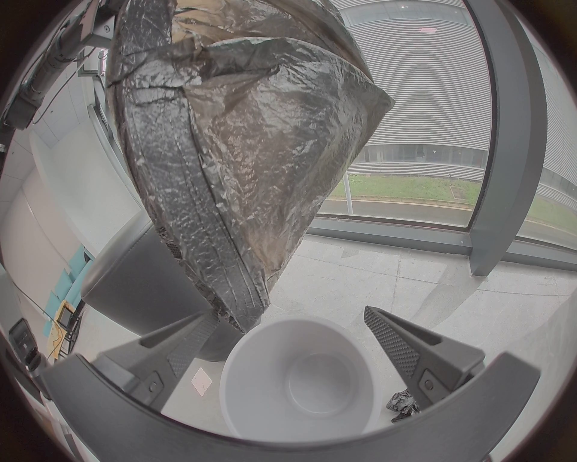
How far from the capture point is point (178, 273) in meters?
0.247

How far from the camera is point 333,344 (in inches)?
8.64

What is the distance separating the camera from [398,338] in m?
0.055
